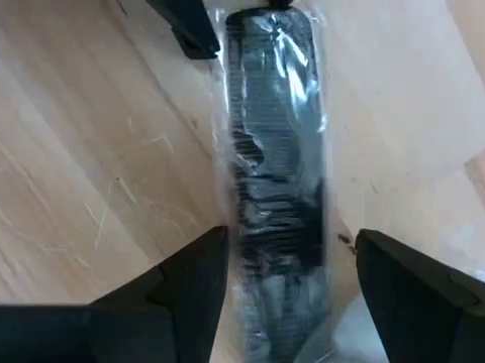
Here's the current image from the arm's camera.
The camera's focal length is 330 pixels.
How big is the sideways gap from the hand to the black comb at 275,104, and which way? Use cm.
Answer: 0.7 centimeters to the left
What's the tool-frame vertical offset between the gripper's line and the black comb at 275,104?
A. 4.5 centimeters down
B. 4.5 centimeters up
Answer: B
